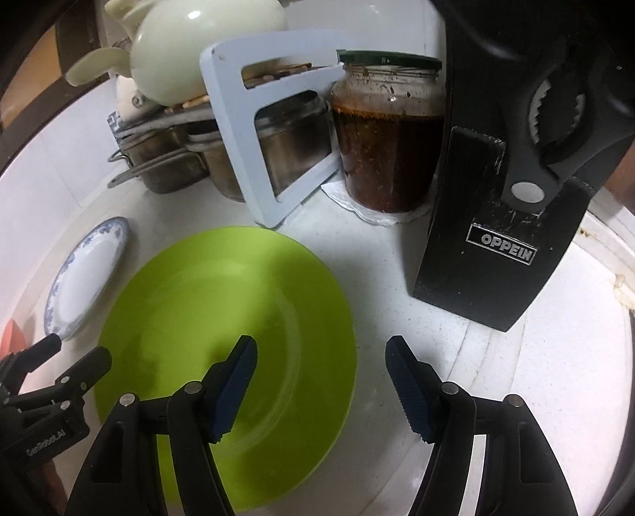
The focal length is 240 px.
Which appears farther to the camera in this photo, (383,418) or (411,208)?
(411,208)

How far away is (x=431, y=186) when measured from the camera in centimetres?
22.9

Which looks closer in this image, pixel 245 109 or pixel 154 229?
pixel 245 109

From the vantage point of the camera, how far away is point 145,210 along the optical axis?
0.298 metres

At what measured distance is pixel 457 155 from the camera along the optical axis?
89 millimetres

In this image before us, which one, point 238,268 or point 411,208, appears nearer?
point 238,268

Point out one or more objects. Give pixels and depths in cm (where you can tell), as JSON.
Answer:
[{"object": "blue-patterned white plate", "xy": [85, 277]}, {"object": "black knife block", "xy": [496, 238], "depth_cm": 10.1}, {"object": "lime-green plate", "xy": [222, 317], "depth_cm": 17.1}]

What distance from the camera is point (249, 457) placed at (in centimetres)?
10.5

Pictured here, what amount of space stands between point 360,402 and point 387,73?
21.5cm

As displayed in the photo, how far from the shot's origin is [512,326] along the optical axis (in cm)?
14.1

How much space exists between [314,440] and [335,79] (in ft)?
0.933

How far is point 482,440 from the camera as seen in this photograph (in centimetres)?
10.1

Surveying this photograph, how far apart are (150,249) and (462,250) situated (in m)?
0.306

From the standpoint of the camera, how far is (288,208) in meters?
0.215

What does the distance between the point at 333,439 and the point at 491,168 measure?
5.82 inches

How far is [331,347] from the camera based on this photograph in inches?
5.36

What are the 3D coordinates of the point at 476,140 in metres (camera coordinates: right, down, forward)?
(0.066, -0.057, 0.078)

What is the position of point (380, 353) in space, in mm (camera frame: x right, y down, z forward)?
(38, 52, 148)
